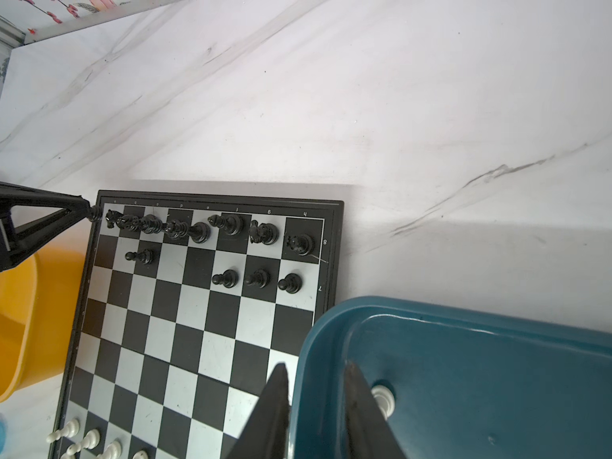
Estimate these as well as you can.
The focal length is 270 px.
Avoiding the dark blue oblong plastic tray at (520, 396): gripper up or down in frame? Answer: up
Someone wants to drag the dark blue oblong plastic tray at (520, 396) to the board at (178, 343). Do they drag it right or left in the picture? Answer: left
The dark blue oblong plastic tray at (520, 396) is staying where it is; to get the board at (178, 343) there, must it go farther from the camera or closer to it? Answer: closer
